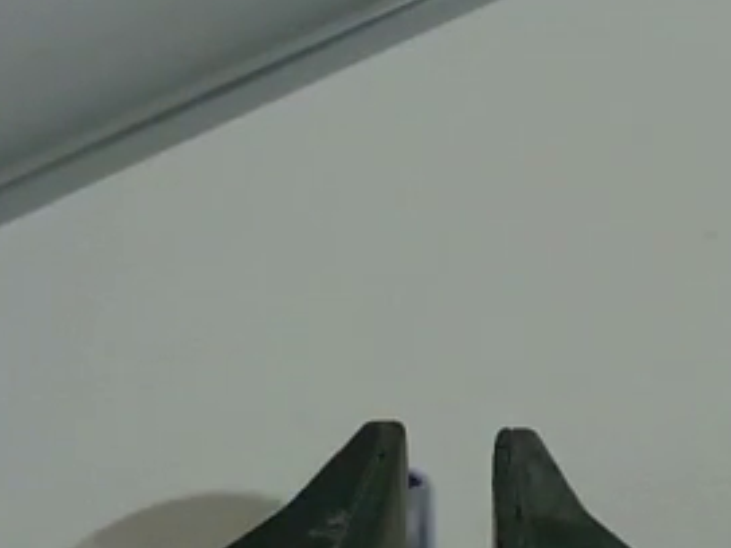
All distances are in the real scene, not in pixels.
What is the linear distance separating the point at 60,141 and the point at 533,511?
1.813 feet

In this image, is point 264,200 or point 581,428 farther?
point 264,200

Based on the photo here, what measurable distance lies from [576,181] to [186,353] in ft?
0.629

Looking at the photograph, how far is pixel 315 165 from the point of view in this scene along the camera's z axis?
522 millimetres

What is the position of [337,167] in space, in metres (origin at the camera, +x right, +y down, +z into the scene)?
(-0.012, -0.051, 0.517)

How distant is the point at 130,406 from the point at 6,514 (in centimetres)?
6.8

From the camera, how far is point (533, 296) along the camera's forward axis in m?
0.445

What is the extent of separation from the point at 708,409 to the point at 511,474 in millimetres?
302

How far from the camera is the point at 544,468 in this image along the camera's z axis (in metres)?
0.119

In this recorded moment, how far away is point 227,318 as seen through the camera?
0.487 meters

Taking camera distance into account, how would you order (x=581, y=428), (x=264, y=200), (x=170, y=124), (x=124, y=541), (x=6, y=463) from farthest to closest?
1. (x=170, y=124)
2. (x=264, y=200)
3. (x=6, y=463)
4. (x=581, y=428)
5. (x=124, y=541)

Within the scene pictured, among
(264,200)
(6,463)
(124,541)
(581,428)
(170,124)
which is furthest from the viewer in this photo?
(170,124)

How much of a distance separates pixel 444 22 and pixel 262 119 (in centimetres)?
10.8

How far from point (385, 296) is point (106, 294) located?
0.457ft

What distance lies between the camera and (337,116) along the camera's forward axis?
0.537 metres

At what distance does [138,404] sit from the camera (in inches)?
18.67

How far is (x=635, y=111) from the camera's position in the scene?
0.485 meters

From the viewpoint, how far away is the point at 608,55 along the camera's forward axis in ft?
1.670

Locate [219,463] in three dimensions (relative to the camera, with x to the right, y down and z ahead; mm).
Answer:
(-60, 80, 446)

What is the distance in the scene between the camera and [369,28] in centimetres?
59.3

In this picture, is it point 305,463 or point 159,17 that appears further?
point 159,17

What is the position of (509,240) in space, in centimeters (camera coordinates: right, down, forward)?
(6.4, -1.5, 46.5)

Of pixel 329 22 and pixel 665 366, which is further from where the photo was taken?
pixel 329 22
